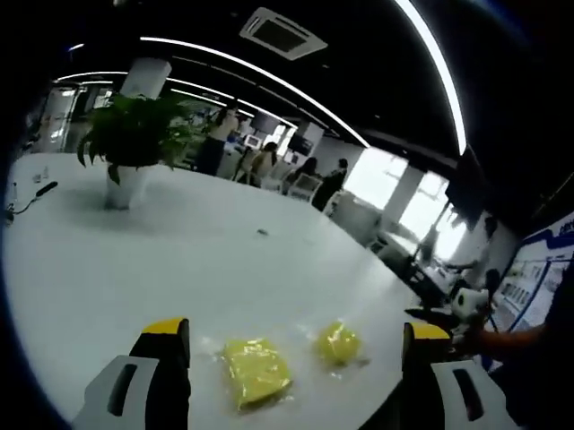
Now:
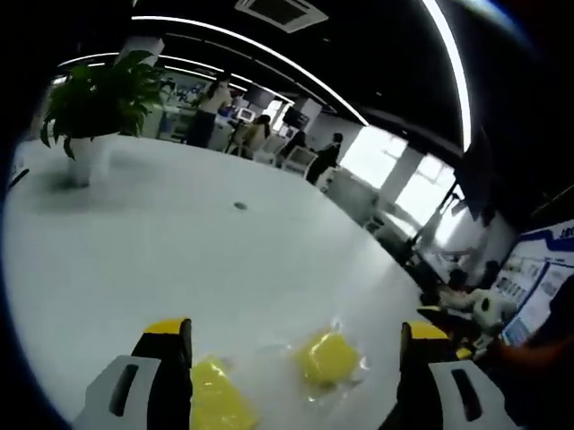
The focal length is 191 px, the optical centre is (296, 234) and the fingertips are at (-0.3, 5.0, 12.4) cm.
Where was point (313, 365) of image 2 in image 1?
[328, 346]
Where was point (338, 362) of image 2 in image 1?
[349, 344]
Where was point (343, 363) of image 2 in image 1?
[354, 345]
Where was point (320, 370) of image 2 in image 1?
[334, 349]
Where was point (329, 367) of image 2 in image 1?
[342, 347]
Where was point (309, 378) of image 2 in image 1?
[327, 355]
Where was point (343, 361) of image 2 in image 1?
[353, 343]
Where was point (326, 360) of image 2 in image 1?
[339, 342]
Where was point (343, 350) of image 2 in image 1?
[352, 337]
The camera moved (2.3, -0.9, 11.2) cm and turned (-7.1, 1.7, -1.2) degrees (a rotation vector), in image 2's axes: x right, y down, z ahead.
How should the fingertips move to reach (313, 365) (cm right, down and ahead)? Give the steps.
Same point in image 1: (328, 346)
Lens distortion: too large to triangulate
Depth ≈ 19.3 cm
Right of the camera ≈ 2.0 cm
Down from the camera ≈ 16.2 cm
From the fingertips = (right, down, depth) − fingertips = (2.0, 16.2, 19.3) − (-0.3, 5.0, 12.4) = (2.3, 11.2, 6.9) cm
Would closing now pinch that exact spot? no
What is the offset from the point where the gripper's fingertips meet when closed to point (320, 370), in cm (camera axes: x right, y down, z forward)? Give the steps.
Same point in image 1: (334, 349)
Lens distortion: too large to triangulate
Depth ≈ 18.9 cm
Right of the camera ≈ 2.9 cm
Down from the camera ≈ 16.7 cm
From the fingertips = (right, down, depth) − fingertips = (2.9, 16.7, 18.9) − (-0.3, 5.0, 12.4) = (3.2, 11.7, 6.5) cm
Would closing now pinch that exact spot? no
